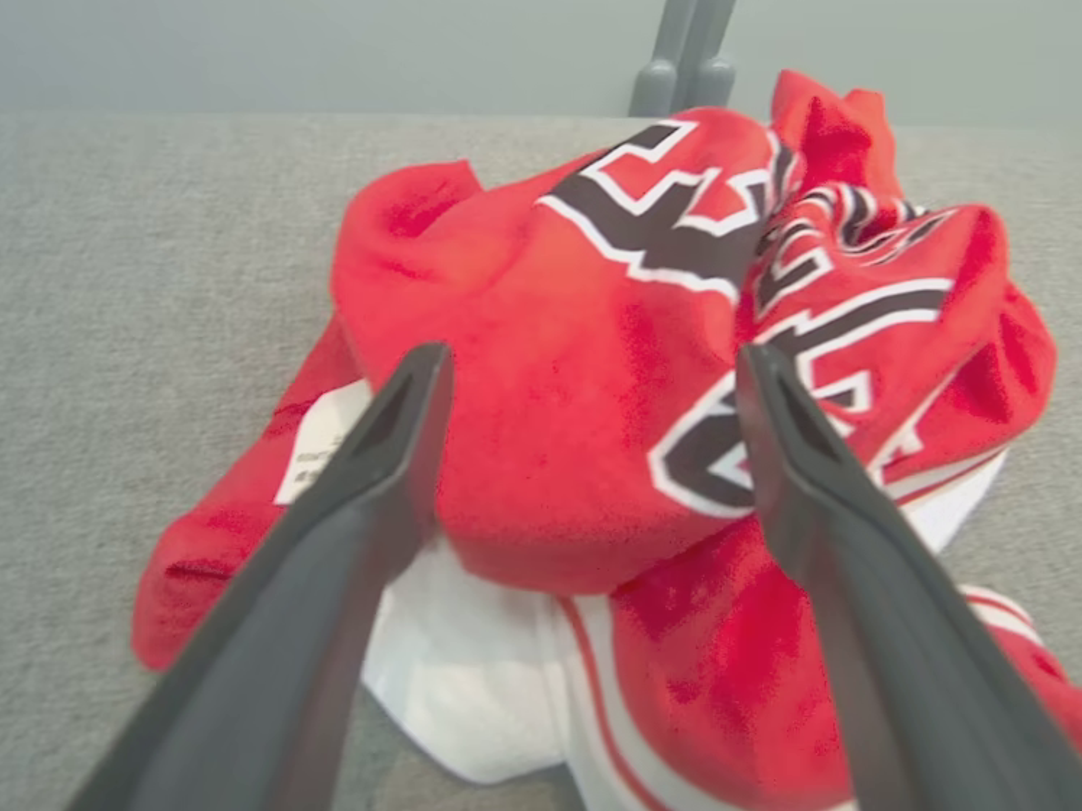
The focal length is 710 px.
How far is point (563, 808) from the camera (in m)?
0.15
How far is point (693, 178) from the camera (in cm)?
14.9
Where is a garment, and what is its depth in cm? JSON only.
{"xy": [729, 234], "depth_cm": 13.7}
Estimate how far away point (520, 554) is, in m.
0.11
